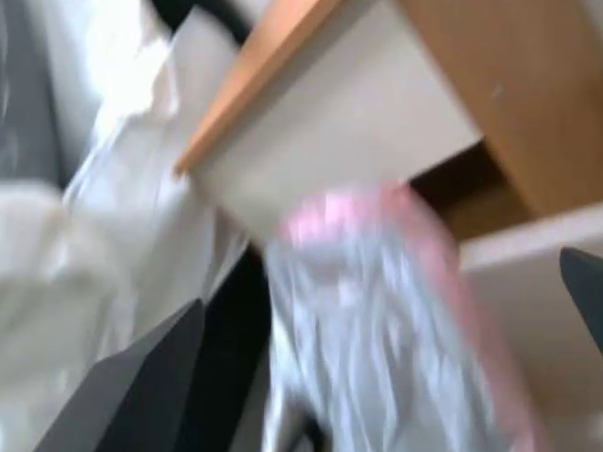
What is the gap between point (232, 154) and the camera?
1.730 feet

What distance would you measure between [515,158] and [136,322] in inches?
17.53

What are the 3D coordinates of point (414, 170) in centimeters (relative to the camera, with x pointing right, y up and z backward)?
(11.1, 4.0, -42.4)

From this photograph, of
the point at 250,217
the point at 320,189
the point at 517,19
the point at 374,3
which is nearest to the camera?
the point at 374,3

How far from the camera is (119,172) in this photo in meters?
0.640

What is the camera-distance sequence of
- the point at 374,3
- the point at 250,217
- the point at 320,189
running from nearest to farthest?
the point at 374,3
the point at 320,189
the point at 250,217

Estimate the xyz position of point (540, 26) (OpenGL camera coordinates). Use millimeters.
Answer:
(258, 163, -448)

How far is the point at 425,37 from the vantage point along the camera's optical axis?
333 millimetres

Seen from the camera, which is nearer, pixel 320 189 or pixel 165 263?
pixel 320 189

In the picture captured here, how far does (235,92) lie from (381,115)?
155 mm

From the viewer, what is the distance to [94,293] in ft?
1.718

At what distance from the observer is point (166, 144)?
0.679 metres

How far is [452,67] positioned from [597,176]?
26.1 cm

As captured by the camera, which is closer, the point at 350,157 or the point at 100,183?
the point at 350,157

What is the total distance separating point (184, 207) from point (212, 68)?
211mm

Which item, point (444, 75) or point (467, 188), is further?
point (467, 188)

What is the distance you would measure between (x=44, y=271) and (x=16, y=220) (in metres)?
0.046

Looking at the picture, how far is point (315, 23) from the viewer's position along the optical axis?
340 millimetres

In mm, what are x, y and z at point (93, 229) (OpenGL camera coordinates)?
(-239, -3, -540)

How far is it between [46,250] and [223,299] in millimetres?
238

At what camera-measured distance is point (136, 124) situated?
2.191ft

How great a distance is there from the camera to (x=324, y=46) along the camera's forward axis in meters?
0.375

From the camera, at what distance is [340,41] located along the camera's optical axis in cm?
36.5
